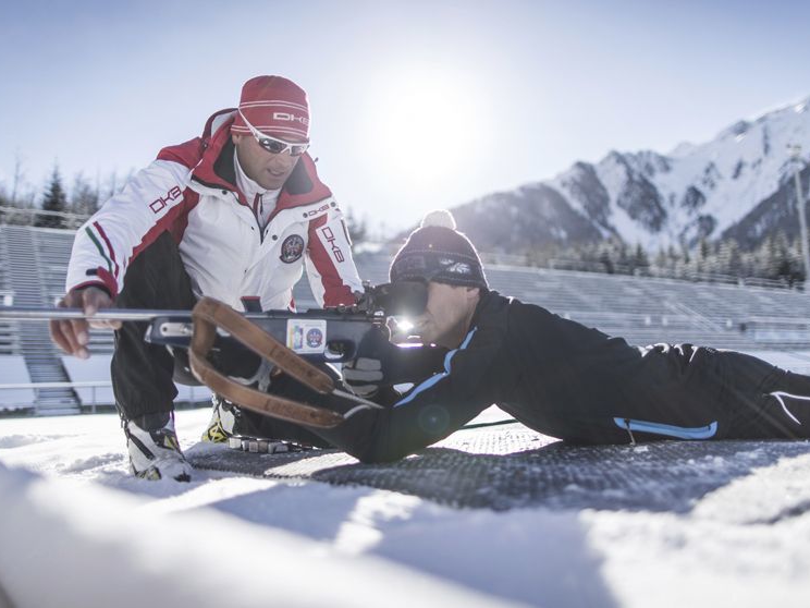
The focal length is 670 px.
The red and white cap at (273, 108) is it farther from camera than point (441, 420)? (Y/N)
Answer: Y
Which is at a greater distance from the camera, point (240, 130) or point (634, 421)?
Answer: point (240, 130)
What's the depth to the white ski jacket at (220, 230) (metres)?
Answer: 1.90
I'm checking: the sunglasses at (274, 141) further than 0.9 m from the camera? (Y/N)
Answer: Y
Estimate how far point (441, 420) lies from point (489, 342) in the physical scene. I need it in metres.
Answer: 0.21
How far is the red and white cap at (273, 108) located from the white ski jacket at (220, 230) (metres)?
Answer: 0.37
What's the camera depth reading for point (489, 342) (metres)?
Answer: 1.45
